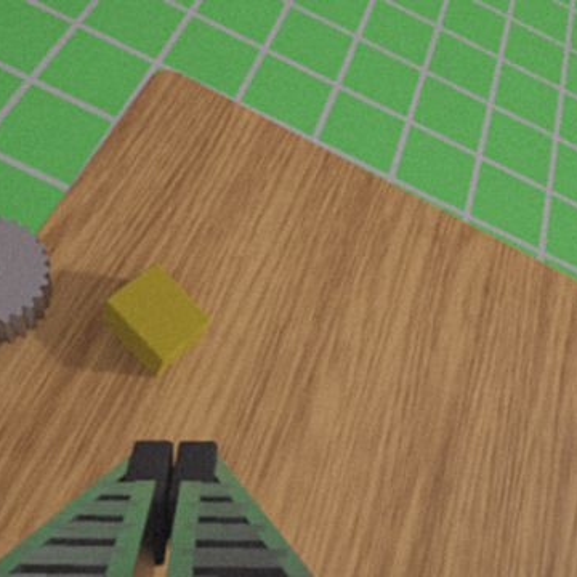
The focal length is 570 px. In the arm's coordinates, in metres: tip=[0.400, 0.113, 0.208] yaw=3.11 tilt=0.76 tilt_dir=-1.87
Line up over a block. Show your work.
Block: at (154, 318)
Spot straight below the gripper: (126, 509)
Error right in the image ≈ 0.004 m
Error up in the image ≈ 0.068 m
Image right, in the arm's axes = (cos(yaw), sin(yaw)) = (cos(3.11), sin(3.11)) = (-1.000, 0.032)
Image up, in the arm's axes = (-sin(yaw), cos(yaw)) = (-0.032, -1.000)
Move = error right × image right + error up × image up = 0.004 × (-1.000, 0.032) + 0.068 × (-0.032, -1.000) = (-0.006, -0.068) m
Goal = tip + move = (0.400, 0.113) + (-0.006, -0.068) = (0.394, 0.045) m
Distance to move = √((-0.006)² + (-0.068)²) = 0.068 m
Lined up already (within 0.02 m)? 0.068 ≥ 0.02, so no
